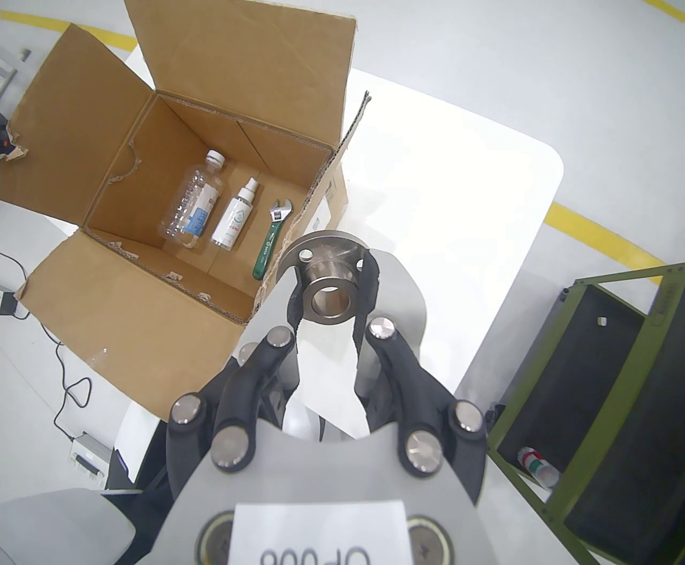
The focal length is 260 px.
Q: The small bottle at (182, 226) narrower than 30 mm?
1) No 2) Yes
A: 1
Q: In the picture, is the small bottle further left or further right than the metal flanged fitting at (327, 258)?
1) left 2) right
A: 1
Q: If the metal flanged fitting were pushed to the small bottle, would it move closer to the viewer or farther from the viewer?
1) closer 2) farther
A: 2
